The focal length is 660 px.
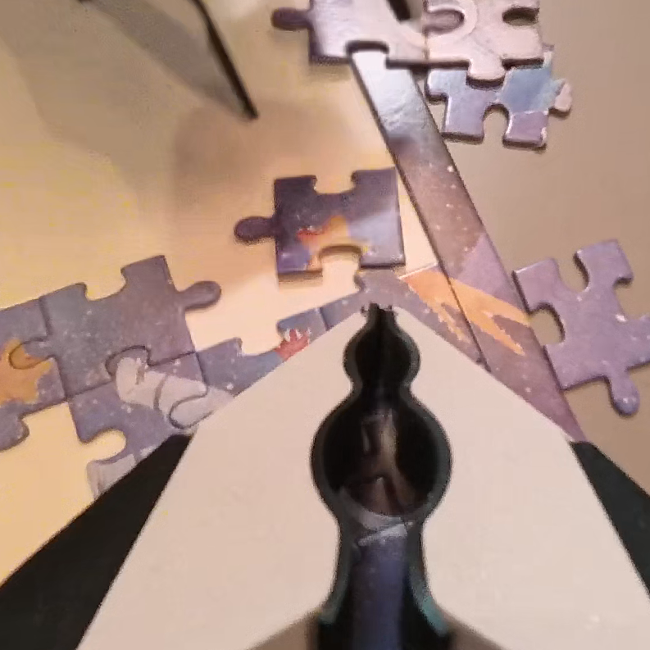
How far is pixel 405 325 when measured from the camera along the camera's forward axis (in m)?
0.12

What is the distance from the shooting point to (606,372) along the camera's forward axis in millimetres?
150

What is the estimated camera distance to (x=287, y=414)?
0.326 feet

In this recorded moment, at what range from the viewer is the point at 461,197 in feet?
0.55

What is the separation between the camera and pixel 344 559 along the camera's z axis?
0.07m

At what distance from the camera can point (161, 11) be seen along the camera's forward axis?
138mm

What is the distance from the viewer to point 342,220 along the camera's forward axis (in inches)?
6.67
